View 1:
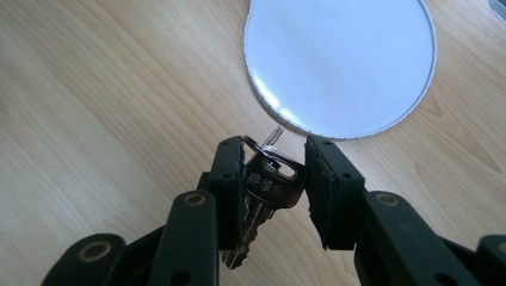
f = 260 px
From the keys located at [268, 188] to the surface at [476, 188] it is 23 centimetres.
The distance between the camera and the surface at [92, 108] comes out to 23 centimetres.
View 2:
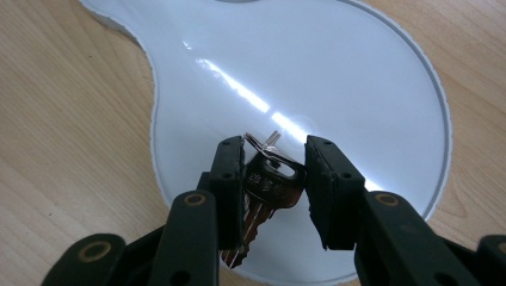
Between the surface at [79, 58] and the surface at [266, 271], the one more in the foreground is the surface at [266, 271].
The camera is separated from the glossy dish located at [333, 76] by 15 centimetres.
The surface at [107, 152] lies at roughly 16 centimetres from the camera.
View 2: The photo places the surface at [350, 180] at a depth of 7 centimetres.
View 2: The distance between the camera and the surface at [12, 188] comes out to 16 centimetres.
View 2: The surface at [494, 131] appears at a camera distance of 16 centimetres.
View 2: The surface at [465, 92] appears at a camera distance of 16 centimetres.
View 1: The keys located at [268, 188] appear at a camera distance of 10 centimetres.
